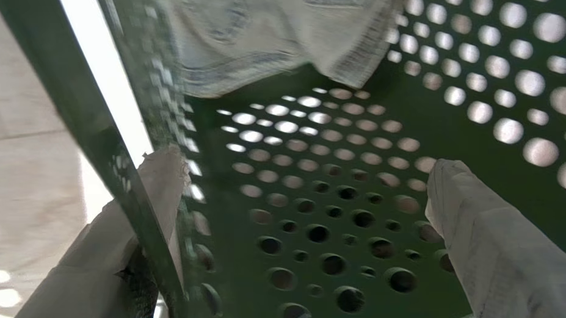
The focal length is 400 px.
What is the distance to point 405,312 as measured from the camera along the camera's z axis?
0.25 metres

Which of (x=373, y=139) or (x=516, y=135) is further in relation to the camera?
(x=373, y=139)

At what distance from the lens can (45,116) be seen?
1.313 feet

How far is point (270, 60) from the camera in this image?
0.41m

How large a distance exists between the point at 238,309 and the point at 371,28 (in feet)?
0.93

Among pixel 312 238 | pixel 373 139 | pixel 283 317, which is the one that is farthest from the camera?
pixel 373 139

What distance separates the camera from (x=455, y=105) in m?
0.36

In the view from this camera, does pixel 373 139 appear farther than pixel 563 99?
Yes

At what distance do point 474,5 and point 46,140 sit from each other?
421 millimetres

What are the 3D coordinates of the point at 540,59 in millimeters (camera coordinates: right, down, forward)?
(176, -68, 280)

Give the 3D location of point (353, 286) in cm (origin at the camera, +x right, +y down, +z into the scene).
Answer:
(4.7, 8.6, 26.4)

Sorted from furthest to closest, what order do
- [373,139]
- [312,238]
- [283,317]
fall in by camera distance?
1. [373,139]
2. [312,238]
3. [283,317]

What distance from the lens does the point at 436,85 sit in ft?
1.22

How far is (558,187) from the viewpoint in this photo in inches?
11.00

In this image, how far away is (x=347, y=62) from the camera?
409mm

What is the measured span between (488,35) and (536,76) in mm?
51

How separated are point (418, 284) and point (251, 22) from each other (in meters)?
0.26

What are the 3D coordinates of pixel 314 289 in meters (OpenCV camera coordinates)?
(0.021, 0.089, 0.265)

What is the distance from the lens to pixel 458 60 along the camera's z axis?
0.34 meters

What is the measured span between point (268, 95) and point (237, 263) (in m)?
0.21

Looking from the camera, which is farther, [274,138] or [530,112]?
[274,138]

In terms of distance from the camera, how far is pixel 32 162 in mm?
419

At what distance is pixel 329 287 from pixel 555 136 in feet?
0.62
